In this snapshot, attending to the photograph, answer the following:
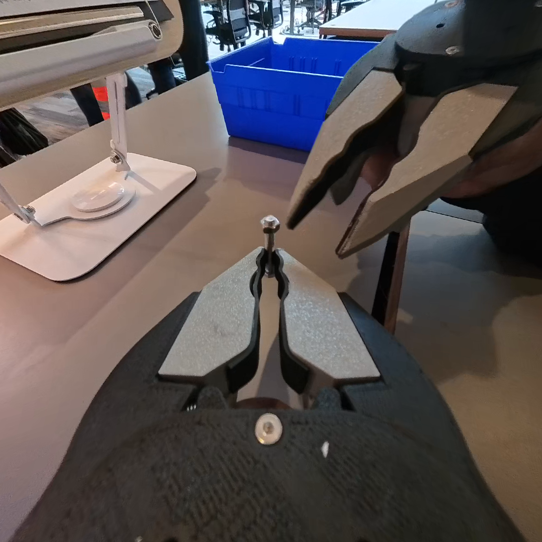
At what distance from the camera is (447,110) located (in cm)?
10.4

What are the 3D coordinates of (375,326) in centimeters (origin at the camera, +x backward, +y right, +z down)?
(-8.0, 3.6, 2.0)

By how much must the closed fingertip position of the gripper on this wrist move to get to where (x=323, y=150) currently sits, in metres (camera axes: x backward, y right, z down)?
(0.034, 0.028, -0.048)

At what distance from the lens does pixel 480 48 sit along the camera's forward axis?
0.11 meters

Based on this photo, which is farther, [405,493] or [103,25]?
[103,25]

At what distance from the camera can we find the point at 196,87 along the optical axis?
59.2 cm

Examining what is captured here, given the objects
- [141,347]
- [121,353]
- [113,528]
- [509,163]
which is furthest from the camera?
[121,353]

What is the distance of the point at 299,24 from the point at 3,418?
6529 millimetres

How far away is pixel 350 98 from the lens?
0.13m

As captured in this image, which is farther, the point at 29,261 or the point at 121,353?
the point at 29,261

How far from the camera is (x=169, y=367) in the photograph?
6.7cm

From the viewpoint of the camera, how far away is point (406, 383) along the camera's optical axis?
0.205 ft

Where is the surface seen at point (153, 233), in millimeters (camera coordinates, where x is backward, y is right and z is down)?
(-267, -138, -44)

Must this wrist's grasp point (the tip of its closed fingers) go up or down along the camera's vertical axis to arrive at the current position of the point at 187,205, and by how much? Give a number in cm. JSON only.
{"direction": "up", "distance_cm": 7.0}

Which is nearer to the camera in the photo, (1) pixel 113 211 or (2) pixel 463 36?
(2) pixel 463 36

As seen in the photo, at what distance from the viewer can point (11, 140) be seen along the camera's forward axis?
1.49 m

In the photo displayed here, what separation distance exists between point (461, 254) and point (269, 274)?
22.5 centimetres

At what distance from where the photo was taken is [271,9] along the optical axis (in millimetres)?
3388

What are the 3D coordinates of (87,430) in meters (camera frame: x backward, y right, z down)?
(-0.053, -0.043, 0.037)

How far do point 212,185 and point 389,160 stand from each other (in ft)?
0.79

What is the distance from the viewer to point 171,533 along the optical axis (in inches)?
1.47

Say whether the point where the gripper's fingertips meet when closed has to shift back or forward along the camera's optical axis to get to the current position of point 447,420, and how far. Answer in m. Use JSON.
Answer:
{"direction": "back", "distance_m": 0.097}

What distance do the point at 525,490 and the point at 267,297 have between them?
0.20 m

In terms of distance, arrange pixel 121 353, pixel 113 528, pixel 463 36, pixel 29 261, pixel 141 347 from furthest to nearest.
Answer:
pixel 29 261
pixel 121 353
pixel 463 36
pixel 141 347
pixel 113 528

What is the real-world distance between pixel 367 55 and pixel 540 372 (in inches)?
9.83

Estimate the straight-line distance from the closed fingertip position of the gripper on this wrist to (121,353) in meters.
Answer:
0.15
